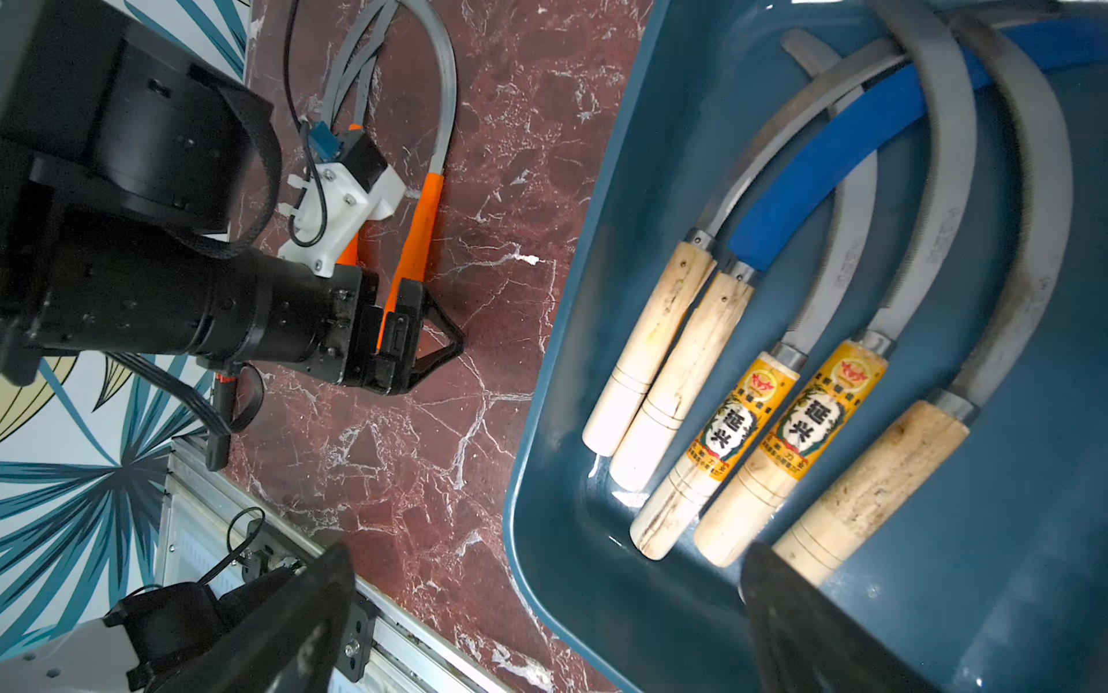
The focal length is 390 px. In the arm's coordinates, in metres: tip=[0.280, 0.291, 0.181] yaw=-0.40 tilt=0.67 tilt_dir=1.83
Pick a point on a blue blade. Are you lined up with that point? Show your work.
Blue blade: pixel (786, 200)
Spot straight below the gripper: (654, 448)
Offset right in the image ≈ 0.068 m
Offset up in the image ≈ 0.124 m
Image right, in the arm's axes = (cos(yaw), sin(yaw)) = (cos(-0.40), sin(-0.40)) = (0.921, -0.389)
Image up, in the arm's axes = (-sin(yaw), cos(yaw)) = (0.389, 0.921)
Move = offset right * image right + offset up * image up = 0.068 * (0.921, -0.389) + 0.124 * (0.389, 0.921) = (0.111, 0.088) m
Goal = tip + move = (0.280, 0.291) + (0.111, 0.088) = (0.391, 0.379) m
Distance to move = sqrt(0.111^2 + 0.088^2) = 0.142 m
Lined up (within 0.02 m)? 0.142 >= 0.02, so no
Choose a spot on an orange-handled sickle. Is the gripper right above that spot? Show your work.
Orange-handled sickle: pixel (417, 246)
Spot straight below the gripper: (654, 448)
Offset right in the image ≈ -0.188 m
Offset up in the image ≈ 0.131 m
Image right, in the arm's axes = (cos(yaw), sin(yaw)) = (cos(-0.40), sin(-0.40)) = (0.921, -0.389)
Image up, in the arm's axes = (-sin(yaw), cos(yaw)) = (0.389, 0.921)
Move = offset right * image right + offset up * image up = -0.188 * (0.921, -0.389) + 0.131 * (0.389, 0.921) = (-0.122, 0.194) m
Goal = tip + move = (0.280, 0.291) + (-0.122, 0.194) = (0.158, 0.485) m
Distance to move = sqrt((-0.122)^2 + 0.194^2) = 0.229 m
Lined up (within 0.02 m)? 0.229 >= 0.02, so no
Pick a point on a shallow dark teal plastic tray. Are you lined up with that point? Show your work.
Shallow dark teal plastic tray: pixel (975, 585)
Spot straight below the gripper: (654, 448)
Offset right in the image ≈ 0.142 m
Offset up in the image ≈ -0.050 m
Image right, in the arm's axes = (cos(yaw), sin(yaw)) = (cos(-0.40), sin(-0.40)) = (0.921, -0.389)
Image up, in the arm's axes = (-sin(yaw), cos(yaw)) = (0.389, 0.921)
Move = offset right * image right + offset up * image up = 0.142 * (0.921, -0.389) + (-0.050) * (0.389, 0.921) = (0.111, -0.101) m
Goal = tip + move = (0.280, 0.291) + (0.111, -0.101) = (0.391, 0.190) m
Distance to move = sqrt(0.111^2 + (-0.101)^2) = 0.150 m
Lined up (within 0.02 m)? 0.150 >= 0.02, so no
